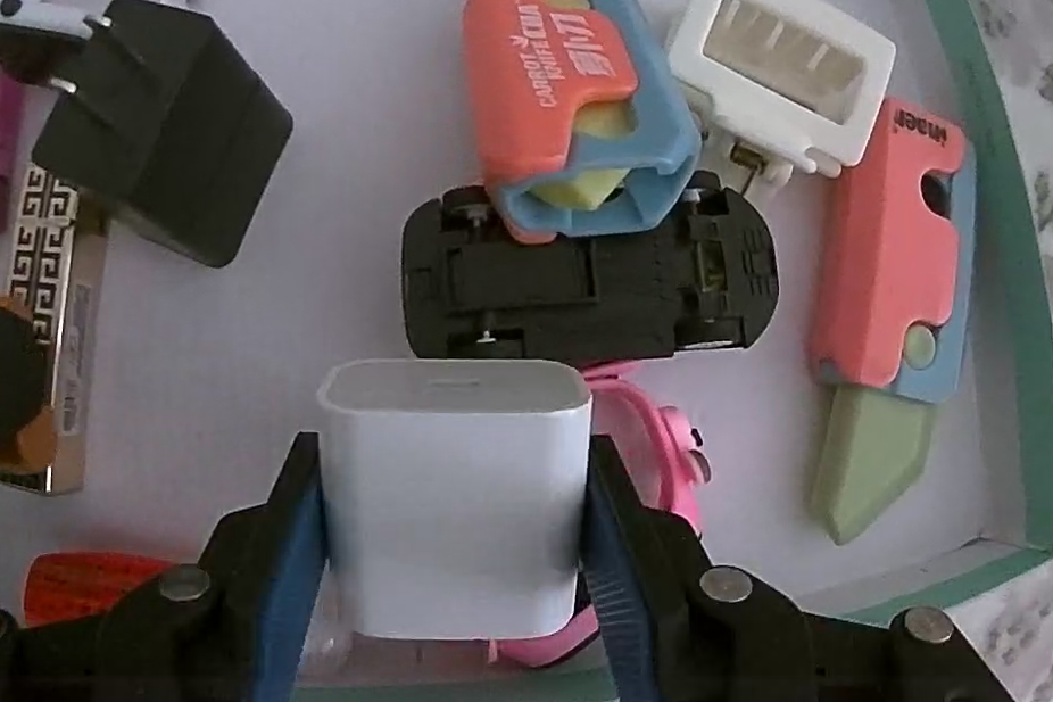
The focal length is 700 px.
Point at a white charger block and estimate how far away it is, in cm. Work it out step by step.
Location: (448, 464)
Opposite edges: (325, 500), (583, 500)
Span in the image = 583 - 325 = 258 px
Actual span ≈ 4.0 cm
Distance from the camera = focal length * actual span / span in the image = 700 * 4.0 / 258 = 10.9 cm
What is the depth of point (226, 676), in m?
0.07
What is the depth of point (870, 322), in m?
0.13
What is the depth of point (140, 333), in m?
0.16
